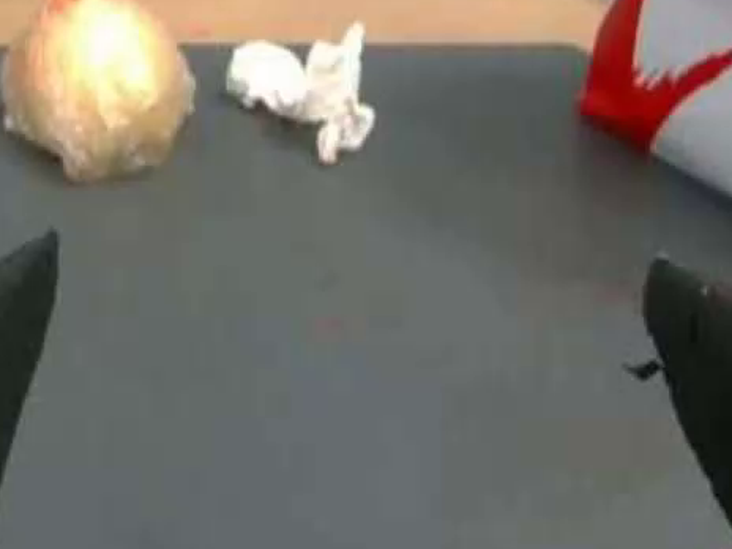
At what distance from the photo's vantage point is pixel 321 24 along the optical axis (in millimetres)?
602

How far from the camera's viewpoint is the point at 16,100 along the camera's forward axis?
1.164ft

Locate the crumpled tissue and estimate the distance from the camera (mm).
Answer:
(303, 87), 403 mm

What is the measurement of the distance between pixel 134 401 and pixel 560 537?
5.53 inches

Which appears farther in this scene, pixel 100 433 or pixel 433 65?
pixel 433 65

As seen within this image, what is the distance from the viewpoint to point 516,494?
0.833 ft

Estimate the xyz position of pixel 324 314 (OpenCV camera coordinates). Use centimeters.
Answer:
(-1.8, 1.2, 30.7)

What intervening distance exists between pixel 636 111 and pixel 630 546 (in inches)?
11.47

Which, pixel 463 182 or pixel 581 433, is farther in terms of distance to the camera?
pixel 463 182

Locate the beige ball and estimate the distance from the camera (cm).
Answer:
(97, 97), 34.1 cm

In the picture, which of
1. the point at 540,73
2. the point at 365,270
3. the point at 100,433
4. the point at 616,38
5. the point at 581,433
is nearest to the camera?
the point at 100,433

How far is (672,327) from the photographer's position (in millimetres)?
123

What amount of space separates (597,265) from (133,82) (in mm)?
227

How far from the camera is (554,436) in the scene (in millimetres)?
278

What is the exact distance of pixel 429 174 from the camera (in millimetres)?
422

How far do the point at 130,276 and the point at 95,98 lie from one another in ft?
0.252

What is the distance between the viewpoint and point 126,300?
0.291 m

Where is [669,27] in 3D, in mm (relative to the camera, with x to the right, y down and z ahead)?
(168, -104, 449)

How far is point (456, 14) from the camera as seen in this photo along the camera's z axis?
679 mm
